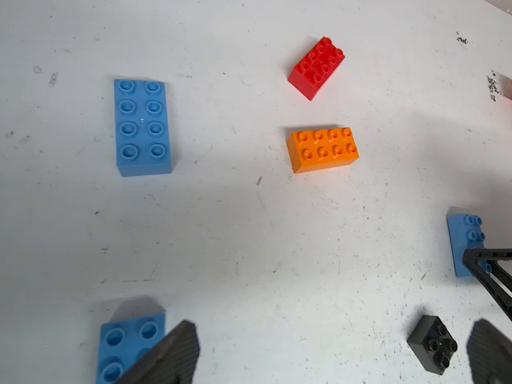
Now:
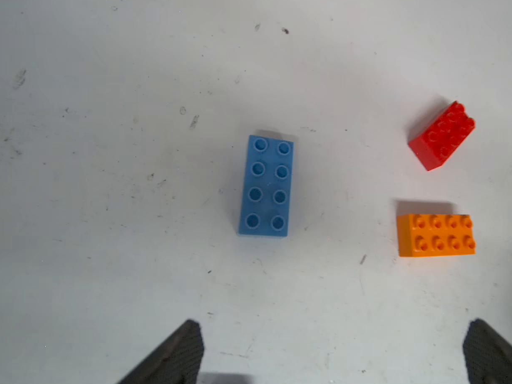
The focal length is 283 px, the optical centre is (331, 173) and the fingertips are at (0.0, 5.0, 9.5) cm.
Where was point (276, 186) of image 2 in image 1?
[149, 119]
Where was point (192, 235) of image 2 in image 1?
[70, 182]
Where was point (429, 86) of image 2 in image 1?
[300, 29]
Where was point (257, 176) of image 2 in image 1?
[127, 113]
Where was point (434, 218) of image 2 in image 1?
[316, 133]
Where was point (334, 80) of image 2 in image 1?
[203, 30]
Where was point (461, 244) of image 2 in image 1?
[344, 150]
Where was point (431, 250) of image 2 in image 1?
[317, 158]
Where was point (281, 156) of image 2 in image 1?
[151, 93]
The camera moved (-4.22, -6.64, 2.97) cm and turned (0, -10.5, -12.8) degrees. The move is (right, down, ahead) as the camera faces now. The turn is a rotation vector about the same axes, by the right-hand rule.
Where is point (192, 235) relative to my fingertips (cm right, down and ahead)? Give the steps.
Match in image 1: (70, 182)
Lens distortion: small
Without the rotation = (70, 182) rotated by (0, 10.5, 12.8) degrees = (156, 136)
Shift in y = 136 − 235 = -99 px
Pixels from centre = 136 − 173 = -37 px
Depth = (focal length × move down − pixels from centre × move ahead) / shift = (283 × (-6.64) − (-37) × 2.97) / (-99) = (-1879.12 − (-109.89)) / (-99) = -1769.23 / (-99) = 17.9 cm
Right of the camera ≈ -8.9 cm
Down from the camera ≈ 3.7 cm
From the fingertips = (right, down, depth) − fingertips = (-8.9, 3.7, 17.9) − (0.0, 5.0, 9.5) = (-8.9, -1.3, 8.4) cm
Between the fingers? no
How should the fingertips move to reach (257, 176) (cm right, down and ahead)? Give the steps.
Match in image 1: (127, 113)
Lens distortion: small
Without the rotation = (127, 113) rotated by (0, 10.5, 12.8) degrees = (213, 85)
Shift in y = 85 − 176 = -91 px
Pixels from centre = 85 − 173 = -88 px
Depth = (focal length × move down − pixels from centre × move ahead) / shift = (283 × (-6.64) − (-88) × 2.97) / (-91) = (-1879.12 − (-261.36)) / (-91) = -1617.76 / (-91) = 17.8 cm
Right of the camera = (x − centre x) × depth / focal length = (257 − 331) × 17.8 / 283 = -4.7 cm
Down from the camera = (y − centre y) × depth / focal length = (176 − 173) × 17.8 / 283 = 0.2 cm
From the fingertips = (right, down, depth) − fingertips = (-4.7, 0.2, 17.8) − (0.0, 5.0, 9.5) = (-4.7, -4.8, 8.3) cm
Between the fingers? no
